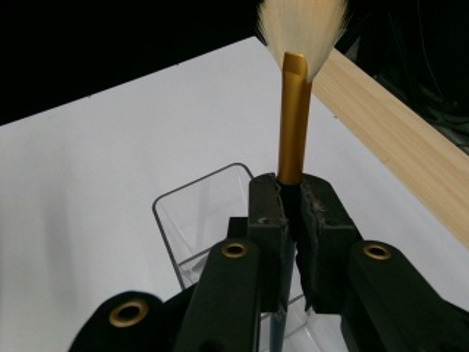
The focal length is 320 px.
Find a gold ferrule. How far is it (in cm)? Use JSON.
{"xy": [296, 87], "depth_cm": 8.3}
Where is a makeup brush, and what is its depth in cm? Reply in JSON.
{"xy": [301, 25], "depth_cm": 7.7}
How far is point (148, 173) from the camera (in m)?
0.33
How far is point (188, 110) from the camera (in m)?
0.39
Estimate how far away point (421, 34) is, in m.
1.16
